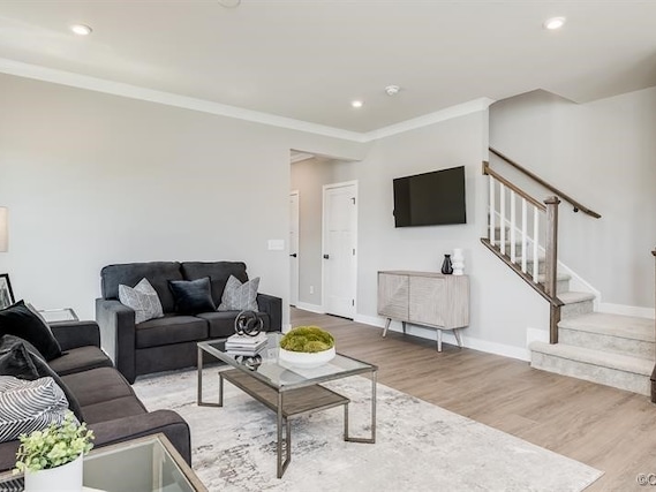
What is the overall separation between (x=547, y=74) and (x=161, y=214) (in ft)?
13.2

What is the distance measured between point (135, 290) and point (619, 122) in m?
5.09

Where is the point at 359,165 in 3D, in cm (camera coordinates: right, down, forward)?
(46, -119, 626)

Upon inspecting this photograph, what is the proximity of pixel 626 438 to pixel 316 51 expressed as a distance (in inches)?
135

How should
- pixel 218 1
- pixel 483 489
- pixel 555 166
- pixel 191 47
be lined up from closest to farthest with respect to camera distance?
pixel 483 489 → pixel 218 1 → pixel 191 47 → pixel 555 166

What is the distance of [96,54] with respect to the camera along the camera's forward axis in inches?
141

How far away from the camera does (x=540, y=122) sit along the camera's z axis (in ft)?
16.6

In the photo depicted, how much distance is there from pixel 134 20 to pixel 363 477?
3.23 meters

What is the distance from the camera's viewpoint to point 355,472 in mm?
2136

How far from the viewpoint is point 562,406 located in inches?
118

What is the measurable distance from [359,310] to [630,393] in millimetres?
3555

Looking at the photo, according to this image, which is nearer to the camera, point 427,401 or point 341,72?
point 427,401

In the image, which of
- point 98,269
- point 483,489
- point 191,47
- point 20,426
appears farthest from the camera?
point 98,269

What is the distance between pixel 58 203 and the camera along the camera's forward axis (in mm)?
4005

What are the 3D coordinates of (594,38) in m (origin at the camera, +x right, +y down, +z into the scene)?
(2.00, -1.56, 3.15)

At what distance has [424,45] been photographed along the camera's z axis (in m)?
3.31

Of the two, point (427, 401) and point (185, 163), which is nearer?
point (427, 401)

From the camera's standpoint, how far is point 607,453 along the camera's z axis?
7.62 feet

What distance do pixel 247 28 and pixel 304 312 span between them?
15.7 feet

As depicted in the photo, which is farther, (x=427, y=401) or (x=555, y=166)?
(x=555, y=166)

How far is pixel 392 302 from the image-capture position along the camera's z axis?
5131 millimetres

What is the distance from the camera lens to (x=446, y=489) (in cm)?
200

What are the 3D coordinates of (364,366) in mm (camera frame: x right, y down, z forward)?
(213, 696, 2443)
